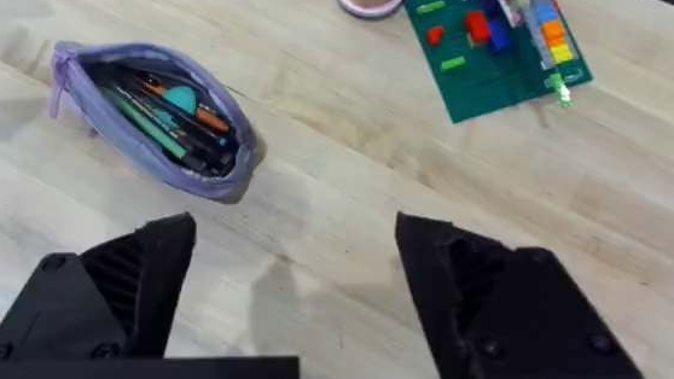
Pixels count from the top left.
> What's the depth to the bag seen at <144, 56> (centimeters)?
38.2 cm.
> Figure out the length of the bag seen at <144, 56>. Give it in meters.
0.202 m.
